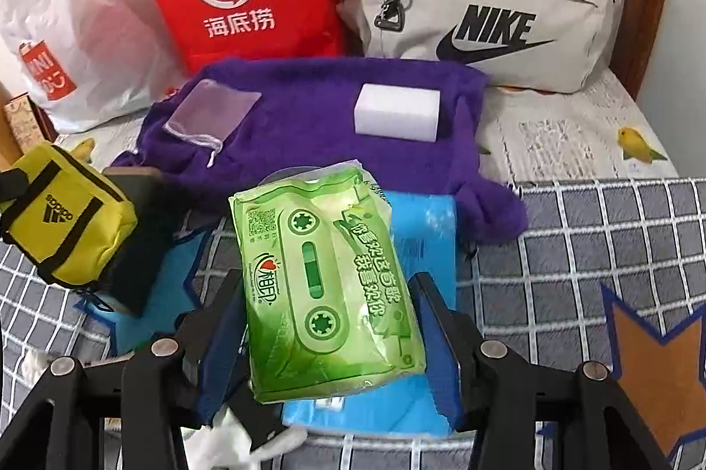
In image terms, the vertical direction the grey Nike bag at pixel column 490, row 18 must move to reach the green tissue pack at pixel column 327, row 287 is down.
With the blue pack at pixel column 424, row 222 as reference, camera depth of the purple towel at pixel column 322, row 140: farther.
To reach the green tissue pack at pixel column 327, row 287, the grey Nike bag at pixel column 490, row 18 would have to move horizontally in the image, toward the left.
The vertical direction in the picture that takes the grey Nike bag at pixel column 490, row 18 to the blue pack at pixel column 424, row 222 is down.
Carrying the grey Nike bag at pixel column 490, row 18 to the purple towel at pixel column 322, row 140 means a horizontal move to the left in the frame.
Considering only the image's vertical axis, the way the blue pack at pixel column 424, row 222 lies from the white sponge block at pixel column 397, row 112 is down.
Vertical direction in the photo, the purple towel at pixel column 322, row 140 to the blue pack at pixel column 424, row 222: down.
